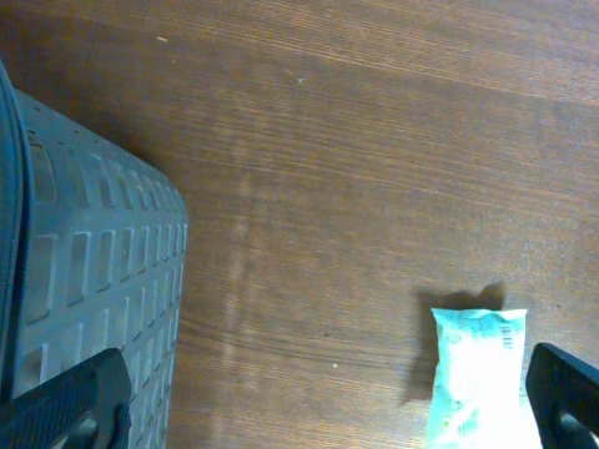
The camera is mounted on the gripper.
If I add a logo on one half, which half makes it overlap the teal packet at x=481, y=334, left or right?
right
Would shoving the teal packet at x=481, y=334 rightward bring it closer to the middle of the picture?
no
